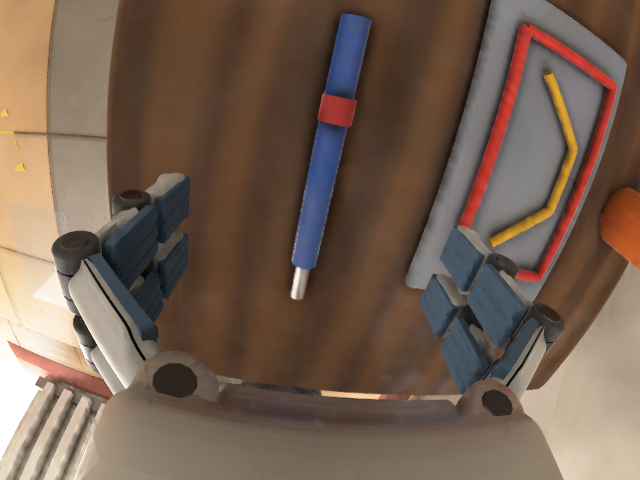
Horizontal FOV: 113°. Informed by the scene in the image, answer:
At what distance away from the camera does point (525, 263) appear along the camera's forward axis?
8.56 inches

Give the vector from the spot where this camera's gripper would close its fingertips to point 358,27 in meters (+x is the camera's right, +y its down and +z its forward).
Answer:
(0.021, -0.110, -0.010)

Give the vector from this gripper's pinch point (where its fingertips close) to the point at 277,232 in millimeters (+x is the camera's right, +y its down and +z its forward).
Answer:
(-26, -8, 63)

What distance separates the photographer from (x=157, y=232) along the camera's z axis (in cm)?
10.5

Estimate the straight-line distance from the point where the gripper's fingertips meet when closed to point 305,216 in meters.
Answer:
0.046

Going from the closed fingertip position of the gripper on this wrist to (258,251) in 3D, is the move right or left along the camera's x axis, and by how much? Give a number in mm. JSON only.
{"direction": "left", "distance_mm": 40}

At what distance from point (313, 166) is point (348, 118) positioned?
3.5 cm

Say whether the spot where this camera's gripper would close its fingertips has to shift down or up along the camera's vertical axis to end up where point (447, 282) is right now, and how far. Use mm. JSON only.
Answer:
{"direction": "down", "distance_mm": 18}

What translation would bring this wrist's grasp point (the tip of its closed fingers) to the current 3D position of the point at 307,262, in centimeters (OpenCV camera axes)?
(-0.7, 1.1, 5.5)

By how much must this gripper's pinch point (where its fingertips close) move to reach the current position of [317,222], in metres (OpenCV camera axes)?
(0.000, -0.013, 0.043)

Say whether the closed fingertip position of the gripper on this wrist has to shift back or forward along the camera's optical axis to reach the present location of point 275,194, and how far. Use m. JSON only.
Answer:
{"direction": "forward", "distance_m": 0.050}

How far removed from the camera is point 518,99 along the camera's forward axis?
6.29 inches

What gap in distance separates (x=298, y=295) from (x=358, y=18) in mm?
175

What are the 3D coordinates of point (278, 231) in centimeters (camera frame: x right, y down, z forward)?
(-2.7, -0.6, 21.1)

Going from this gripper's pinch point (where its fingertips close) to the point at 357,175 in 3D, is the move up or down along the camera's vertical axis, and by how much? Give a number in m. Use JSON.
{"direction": "up", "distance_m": 0.042}

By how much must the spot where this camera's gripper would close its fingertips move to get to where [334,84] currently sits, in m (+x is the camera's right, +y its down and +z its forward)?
(0.009, -0.083, 0.006)

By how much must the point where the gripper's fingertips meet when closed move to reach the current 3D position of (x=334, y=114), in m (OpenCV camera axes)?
(0.009, -0.065, 0.004)

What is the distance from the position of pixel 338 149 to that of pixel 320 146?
0.010m

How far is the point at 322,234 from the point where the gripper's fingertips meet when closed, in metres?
0.054

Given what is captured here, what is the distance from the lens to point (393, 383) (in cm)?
29.4
